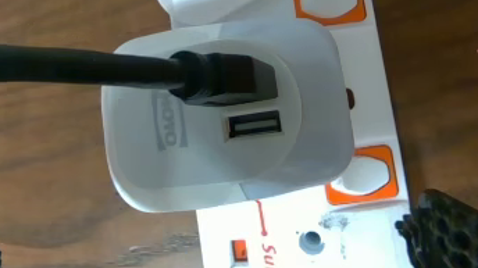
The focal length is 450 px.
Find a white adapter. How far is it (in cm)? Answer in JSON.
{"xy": [199, 157], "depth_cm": 11.5}
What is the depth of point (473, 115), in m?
0.145
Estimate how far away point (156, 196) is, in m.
0.121
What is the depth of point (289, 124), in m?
0.108
